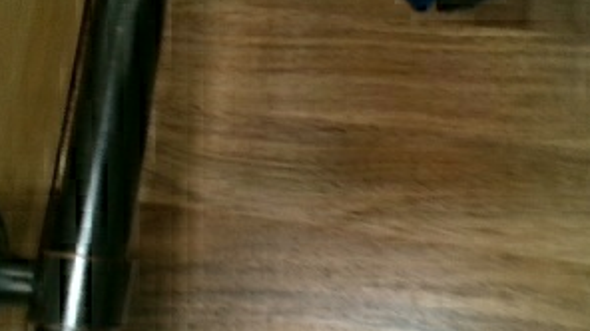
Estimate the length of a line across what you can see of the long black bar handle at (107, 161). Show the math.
Real size: about 2.1 cm
Edge pixels: (66, 156), (141, 166)
Size in pixels = sqrt((141 - 66)^2 + (166 - 156)^2) = 76 px
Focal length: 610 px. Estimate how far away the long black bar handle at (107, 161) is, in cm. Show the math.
Depth = focal length * real size / size in pixels = 610 * 2.1 / 76 = 16.9 cm
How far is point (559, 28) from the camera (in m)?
0.24
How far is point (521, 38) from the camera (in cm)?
24.2
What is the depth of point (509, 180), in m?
0.23
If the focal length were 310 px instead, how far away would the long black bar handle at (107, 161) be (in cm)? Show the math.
Depth = focal length * real size / size in pixels = 310 * 2.1 / 76 = 8.6 cm
